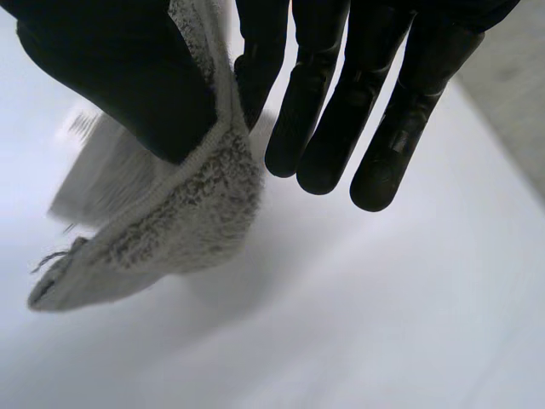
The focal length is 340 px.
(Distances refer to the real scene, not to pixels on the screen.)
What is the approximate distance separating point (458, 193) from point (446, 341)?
0.733 feet

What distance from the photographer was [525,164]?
595 millimetres

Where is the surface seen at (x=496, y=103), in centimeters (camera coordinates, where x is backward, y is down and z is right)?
(-60.3, -17.8, 41.3)

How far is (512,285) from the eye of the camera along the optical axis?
0.465m

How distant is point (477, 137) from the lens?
0.596 meters

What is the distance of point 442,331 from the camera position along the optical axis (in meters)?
0.398

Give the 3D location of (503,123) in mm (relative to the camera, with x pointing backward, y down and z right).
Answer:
(-603, -141, 425)

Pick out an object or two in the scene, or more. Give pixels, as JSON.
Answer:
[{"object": "table", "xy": [383, 323]}, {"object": "towel", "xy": [170, 221]}]

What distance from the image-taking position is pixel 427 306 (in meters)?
0.401

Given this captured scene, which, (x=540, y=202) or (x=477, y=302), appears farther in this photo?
(x=540, y=202)

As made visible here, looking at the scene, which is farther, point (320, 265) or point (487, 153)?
point (487, 153)

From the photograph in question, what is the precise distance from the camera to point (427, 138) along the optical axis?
0.532 metres

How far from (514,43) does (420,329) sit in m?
0.509

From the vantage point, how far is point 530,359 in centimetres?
43.4

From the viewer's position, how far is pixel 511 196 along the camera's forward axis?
56.3cm

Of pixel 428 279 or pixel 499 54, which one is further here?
pixel 499 54

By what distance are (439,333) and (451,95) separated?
17.27 inches

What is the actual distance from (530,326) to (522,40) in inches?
17.86
